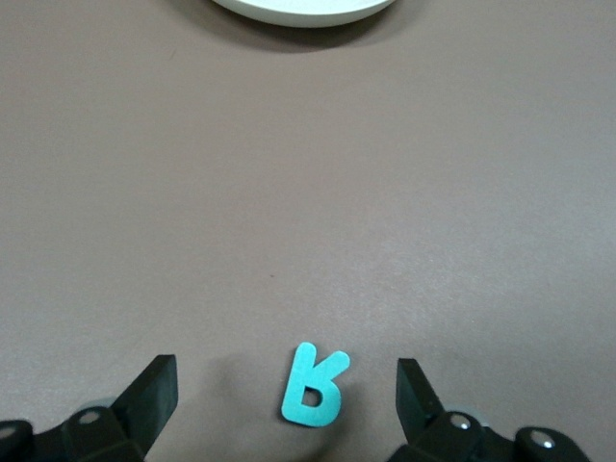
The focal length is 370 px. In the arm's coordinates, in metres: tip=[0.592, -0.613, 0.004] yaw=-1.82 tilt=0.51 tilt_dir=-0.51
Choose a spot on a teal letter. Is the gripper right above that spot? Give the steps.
Teal letter: at (318, 377)
Where the gripper would land: (286, 376)
Gap right in the picture ≈ 0.015 m
Gap up in the picture ≈ 0.000 m
Picture right, in the arm's axes = (cos(yaw), sin(yaw)) = (cos(-1.82), sin(-1.82)) = (-0.247, -0.969)
Picture up, in the arm's axes = (-sin(yaw), cos(yaw)) = (0.969, -0.247)
Move = gap right × picture right + gap up × picture up = 0.015 × (-0.247, -0.969) + 0.000 × (0.969, -0.247) = (-0.004, -0.015) m
Target = tip + move = (0.592, -0.613) + (-0.004, -0.015) = (0.588, -0.628) m
Length of the move = √((-0.004)² + (-0.015)²) = 0.016 m
Lined up (within 0.02 m)? 0.016 < 0.02, so yes
